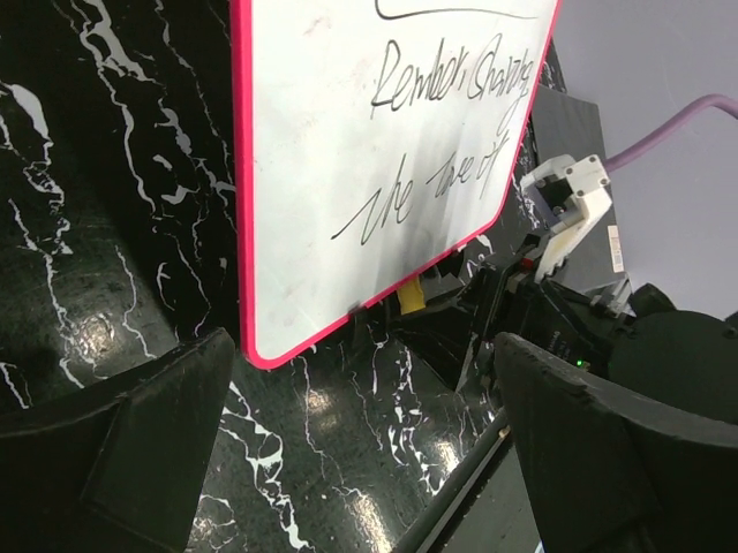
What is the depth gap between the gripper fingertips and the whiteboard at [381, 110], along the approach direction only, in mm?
Around 142 mm to go.
